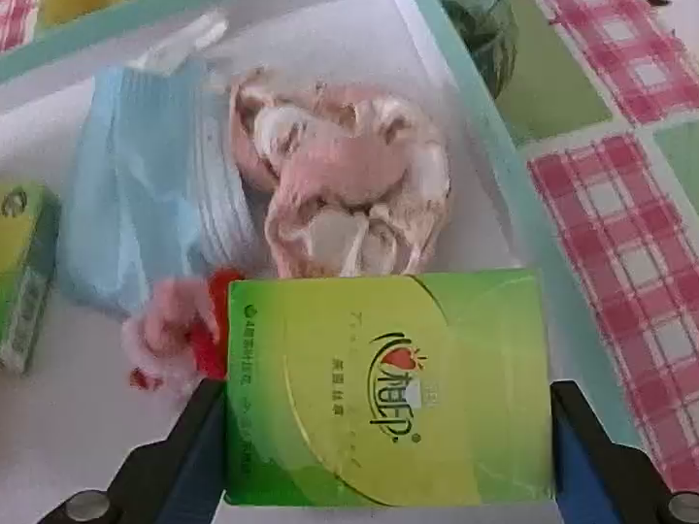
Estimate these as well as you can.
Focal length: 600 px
After exchanging the positions of the green tissue pack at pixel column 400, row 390 and the blue face mask, would the camera see the blue face mask as the nearer of the two? -> yes
Held up as a printed transparency and seen from its printed side, which side of the blue face mask would the green tissue pack be on, right or left? -> right
To make 'the blue face mask is ___ the camera than the green tissue pack' false, which would you put in the blank, farther from or closer to? -> closer to
Which side should I shove the blue face mask from, right or left, so it slides out of the frame across the more distant side edge? -> left
